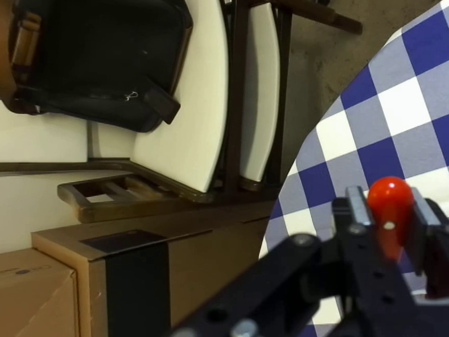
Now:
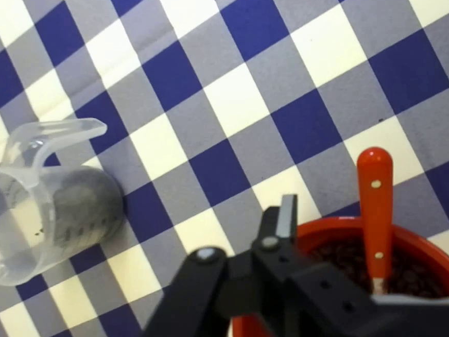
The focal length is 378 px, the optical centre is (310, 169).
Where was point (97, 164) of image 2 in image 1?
out of view
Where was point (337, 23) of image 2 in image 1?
out of view
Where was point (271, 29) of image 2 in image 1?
out of view
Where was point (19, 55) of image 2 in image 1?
[407, 146]
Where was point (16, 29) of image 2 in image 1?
[410, 122]
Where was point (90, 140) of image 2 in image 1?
out of view
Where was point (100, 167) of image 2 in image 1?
out of view
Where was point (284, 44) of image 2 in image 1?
out of view
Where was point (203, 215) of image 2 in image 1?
out of view
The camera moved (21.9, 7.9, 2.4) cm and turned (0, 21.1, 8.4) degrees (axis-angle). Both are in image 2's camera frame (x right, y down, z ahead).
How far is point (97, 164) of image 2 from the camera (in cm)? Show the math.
Same point in image 1: out of view, so can't triangulate
Depth by eye ≈ 33.5 cm
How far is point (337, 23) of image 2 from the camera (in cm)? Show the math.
Same point in image 1: out of view, so can't triangulate
Depth by eye ≈ 26.1 cm
